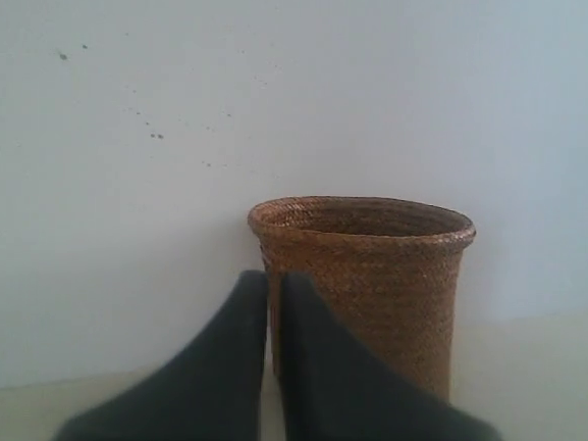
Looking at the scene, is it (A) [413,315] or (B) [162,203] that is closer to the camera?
(A) [413,315]

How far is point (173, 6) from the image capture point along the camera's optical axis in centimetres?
55.4

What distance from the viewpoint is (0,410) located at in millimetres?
585

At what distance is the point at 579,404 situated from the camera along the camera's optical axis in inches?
25.31

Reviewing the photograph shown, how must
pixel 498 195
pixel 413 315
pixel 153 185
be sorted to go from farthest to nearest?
pixel 498 195 → pixel 153 185 → pixel 413 315

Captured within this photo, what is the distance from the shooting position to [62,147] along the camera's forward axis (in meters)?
0.56

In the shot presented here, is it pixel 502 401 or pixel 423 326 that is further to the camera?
pixel 502 401

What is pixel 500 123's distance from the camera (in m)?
0.74

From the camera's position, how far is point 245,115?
2.022 ft

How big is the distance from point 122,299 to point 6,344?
0.14m

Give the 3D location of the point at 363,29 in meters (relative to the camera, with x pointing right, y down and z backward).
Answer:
(0.089, -0.246, -0.636)

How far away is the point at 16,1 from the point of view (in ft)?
1.65

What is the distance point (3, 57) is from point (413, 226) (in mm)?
510

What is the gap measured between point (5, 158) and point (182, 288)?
0.839 feet

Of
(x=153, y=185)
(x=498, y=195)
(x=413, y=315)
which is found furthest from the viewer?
(x=498, y=195)

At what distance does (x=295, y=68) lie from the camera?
0.62m

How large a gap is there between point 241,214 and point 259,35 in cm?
22.5

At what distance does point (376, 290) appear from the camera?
0.49 metres

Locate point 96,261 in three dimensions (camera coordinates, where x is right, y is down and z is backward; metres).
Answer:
(-0.238, 0.049, -0.606)

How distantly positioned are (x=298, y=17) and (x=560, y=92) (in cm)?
43.1

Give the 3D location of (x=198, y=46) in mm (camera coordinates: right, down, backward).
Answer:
(-112, -203, -575)

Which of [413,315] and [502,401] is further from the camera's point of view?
[502,401]

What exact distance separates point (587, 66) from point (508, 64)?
144mm
